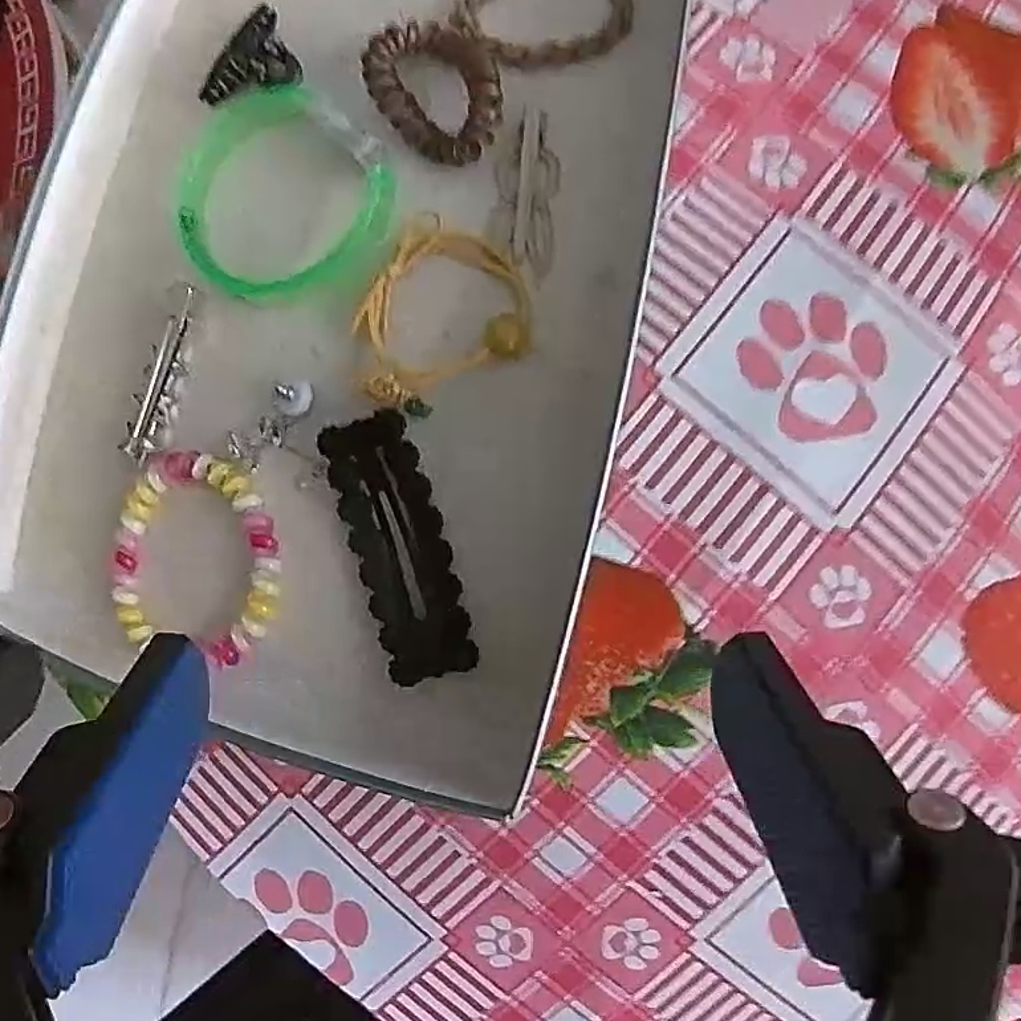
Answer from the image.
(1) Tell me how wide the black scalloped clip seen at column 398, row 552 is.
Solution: 2.8 centimeters.
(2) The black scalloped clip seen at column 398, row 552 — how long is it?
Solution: 8.0 centimeters.
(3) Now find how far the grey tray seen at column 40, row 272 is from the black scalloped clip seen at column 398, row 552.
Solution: 16.6 centimeters.
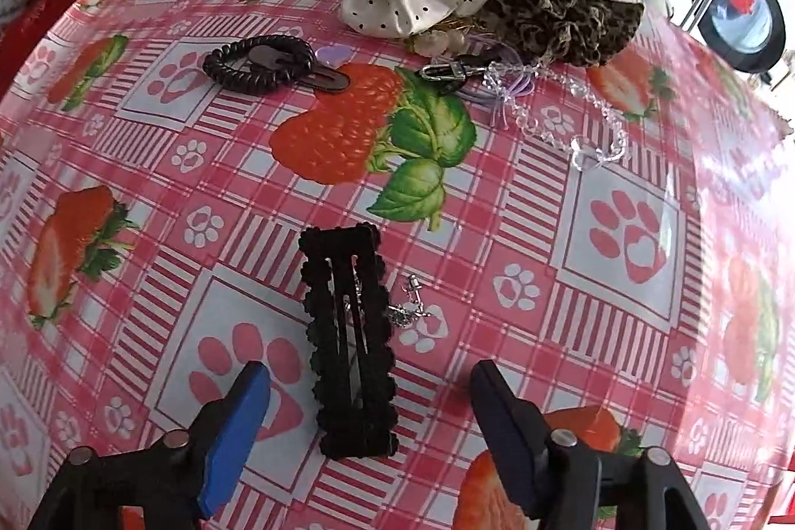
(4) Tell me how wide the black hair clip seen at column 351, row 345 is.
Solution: 2.7 centimeters.
